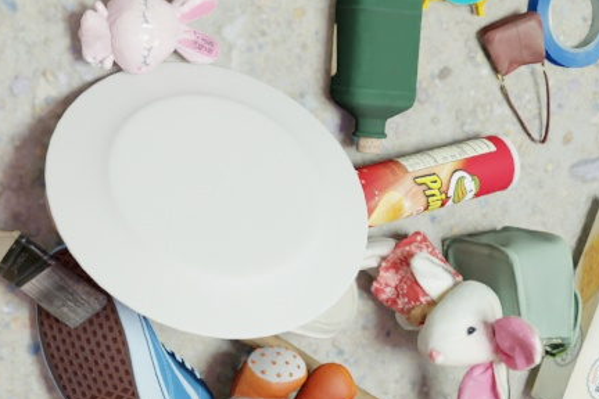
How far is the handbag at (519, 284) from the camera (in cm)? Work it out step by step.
Edge pixels: (449, 237), (571, 351)
Real span across the line of sight ≈ 14.7 cm
Span in pixels = √((571 - 449)² + (351 - 237)²) = 167 px
Focal length ≈ 1270 px
Depth = focal length · real span / span in pixels = 1270 · 14.7 / 167 = 111.8 cm
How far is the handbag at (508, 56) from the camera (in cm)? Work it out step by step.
Edge pixels: (502, 17), (546, 143)
Real span across the line of sight ≈ 11.9 cm
Span in pixels = √((546 - 502)² + (143 - 17)²) = 133 px
Depth = focal length · real span / span in pixels = 1270 · 11.9 / 133 = 113.6 cm
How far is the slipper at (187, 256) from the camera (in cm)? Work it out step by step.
Edge pixels: (57, 232), (369, 232)
Real span across the line of sight ≈ 24.2 cm
Span in pixels = 369 - 57 = 312 px
Depth = focal length · real span / span in pixels = 1270 · 24.2 / 312 = 98.5 cm
